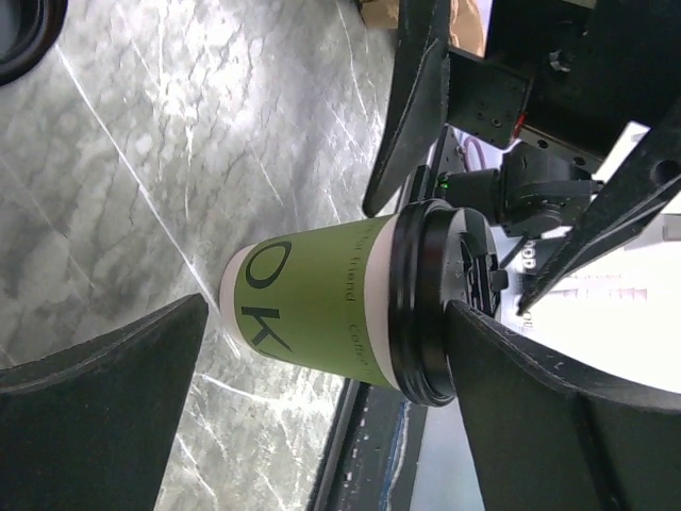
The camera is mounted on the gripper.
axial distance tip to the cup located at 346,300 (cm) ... 0.8
